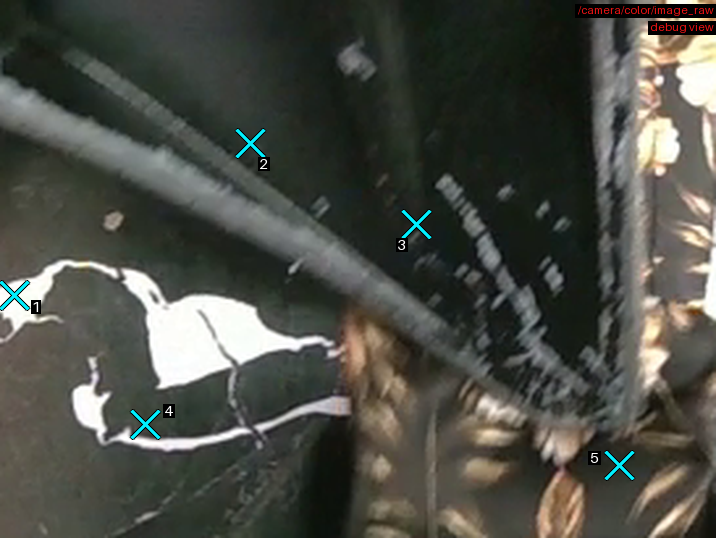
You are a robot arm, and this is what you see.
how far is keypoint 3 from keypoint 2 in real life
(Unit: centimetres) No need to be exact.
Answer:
2 cm
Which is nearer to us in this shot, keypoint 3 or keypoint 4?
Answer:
keypoint 3
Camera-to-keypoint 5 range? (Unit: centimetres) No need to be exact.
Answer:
12 cm
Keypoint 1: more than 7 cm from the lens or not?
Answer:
yes
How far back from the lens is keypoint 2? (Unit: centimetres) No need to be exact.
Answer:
10 cm
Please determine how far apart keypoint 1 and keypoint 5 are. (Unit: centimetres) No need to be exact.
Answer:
10 cm
